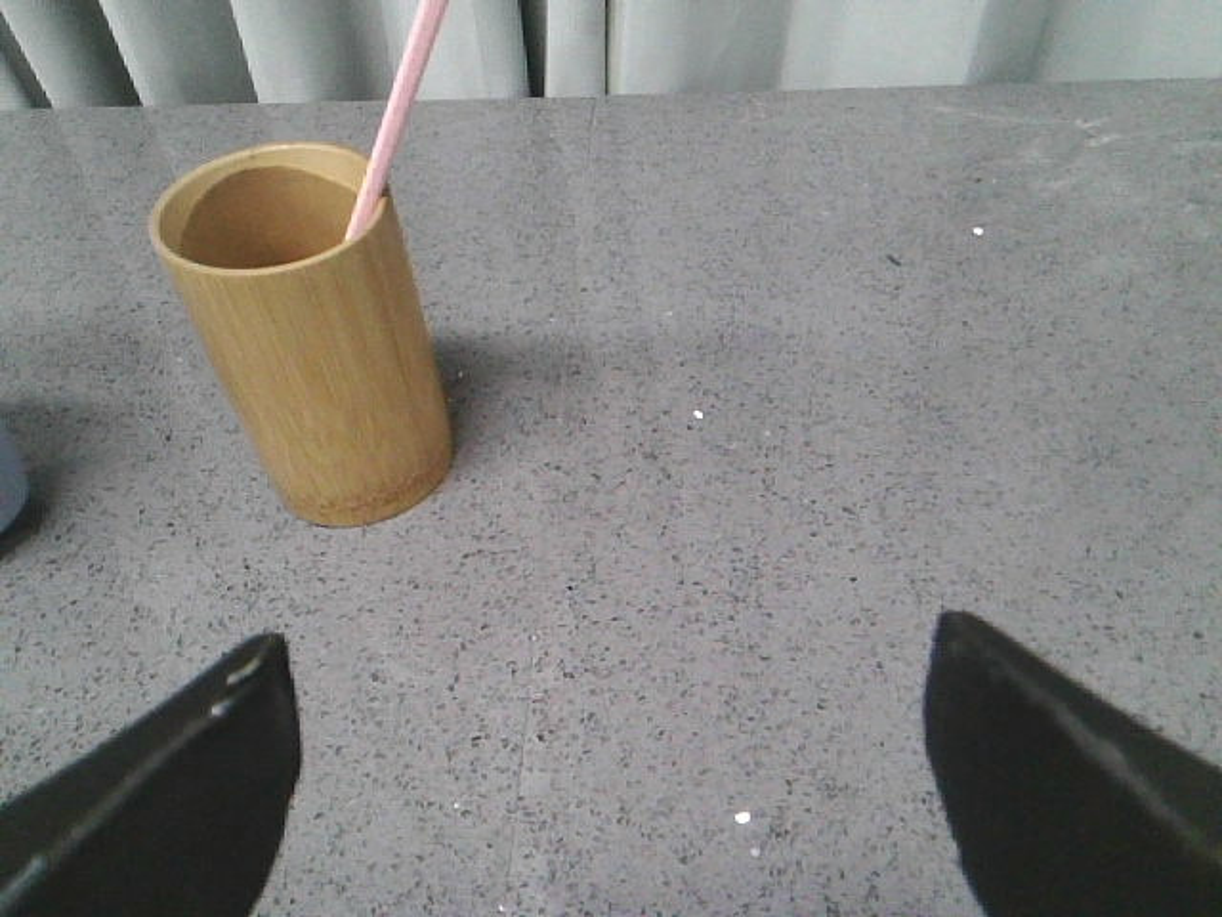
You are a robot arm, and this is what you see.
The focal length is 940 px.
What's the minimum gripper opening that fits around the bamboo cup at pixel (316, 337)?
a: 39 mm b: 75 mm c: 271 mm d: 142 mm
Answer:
b: 75 mm
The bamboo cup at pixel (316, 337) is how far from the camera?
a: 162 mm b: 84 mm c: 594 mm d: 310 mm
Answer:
d: 310 mm
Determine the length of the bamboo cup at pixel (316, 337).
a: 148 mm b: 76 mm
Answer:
a: 148 mm
